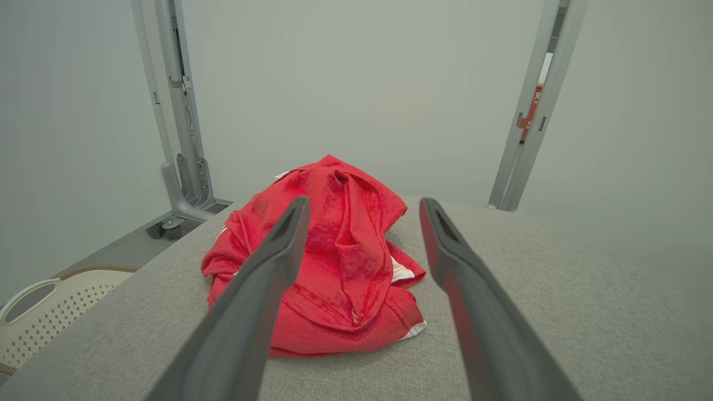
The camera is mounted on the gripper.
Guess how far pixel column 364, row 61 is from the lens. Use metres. Approx. 0.721 m
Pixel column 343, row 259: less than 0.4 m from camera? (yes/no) Yes
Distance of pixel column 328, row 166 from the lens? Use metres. Approx. 0.307 m
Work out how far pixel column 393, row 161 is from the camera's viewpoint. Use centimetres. Approx. 81.0 cm
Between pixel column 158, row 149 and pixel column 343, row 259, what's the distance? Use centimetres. Approx. 89.8 cm
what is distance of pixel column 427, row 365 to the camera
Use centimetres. Approx. 22.2 cm
